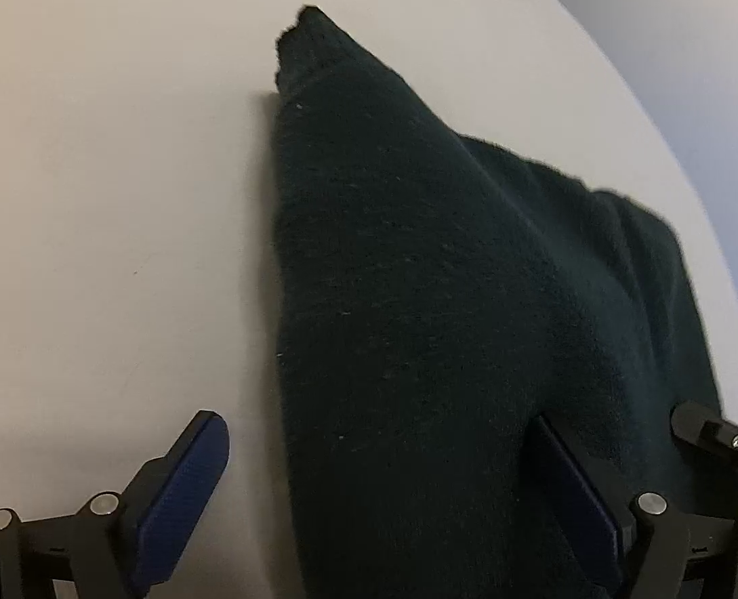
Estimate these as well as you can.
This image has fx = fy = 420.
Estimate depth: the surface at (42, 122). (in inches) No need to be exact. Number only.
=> 5
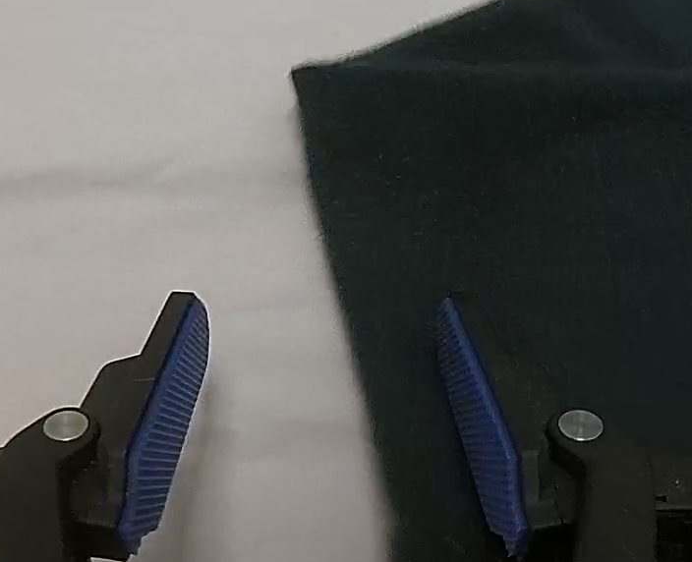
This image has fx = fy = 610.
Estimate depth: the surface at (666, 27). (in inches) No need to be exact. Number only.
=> 8
